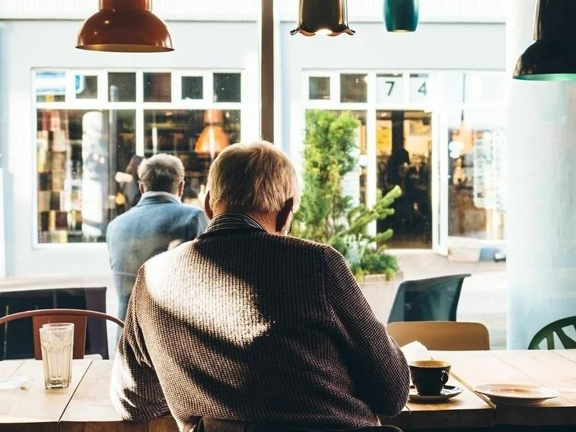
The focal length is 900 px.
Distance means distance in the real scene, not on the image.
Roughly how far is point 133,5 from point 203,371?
1.21 metres

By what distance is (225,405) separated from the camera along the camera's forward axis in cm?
179

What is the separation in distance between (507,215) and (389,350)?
273 cm

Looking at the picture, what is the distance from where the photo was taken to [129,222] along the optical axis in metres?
4.28

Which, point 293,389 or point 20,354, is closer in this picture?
point 293,389

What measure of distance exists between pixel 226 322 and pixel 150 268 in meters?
0.29

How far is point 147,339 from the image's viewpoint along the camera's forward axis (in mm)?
1969

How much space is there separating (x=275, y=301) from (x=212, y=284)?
15 centimetres

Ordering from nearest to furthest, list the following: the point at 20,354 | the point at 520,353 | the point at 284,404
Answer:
the point at 284,404
the point at 520,353
the point at 20,354

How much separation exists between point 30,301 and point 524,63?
2.54 m

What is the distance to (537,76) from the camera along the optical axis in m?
2.98

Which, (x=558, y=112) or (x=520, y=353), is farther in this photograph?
(x=558, y=112)

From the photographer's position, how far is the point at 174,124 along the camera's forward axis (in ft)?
14.4

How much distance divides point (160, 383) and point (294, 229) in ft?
7.98

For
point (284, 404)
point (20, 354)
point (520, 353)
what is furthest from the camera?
point (20, 354)

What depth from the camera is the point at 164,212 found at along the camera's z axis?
4.20 meters

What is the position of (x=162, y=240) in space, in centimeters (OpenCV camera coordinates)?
(-58, 11, 418)

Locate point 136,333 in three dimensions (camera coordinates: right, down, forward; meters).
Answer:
(-0.34, 0.26, 2.04)

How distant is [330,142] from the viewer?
449 cm

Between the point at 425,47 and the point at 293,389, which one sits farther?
the point at 425,47

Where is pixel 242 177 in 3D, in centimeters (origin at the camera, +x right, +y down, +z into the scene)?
(-10, -9, 202)

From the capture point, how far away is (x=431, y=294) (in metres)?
4.40

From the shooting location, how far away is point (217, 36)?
14.6 feet
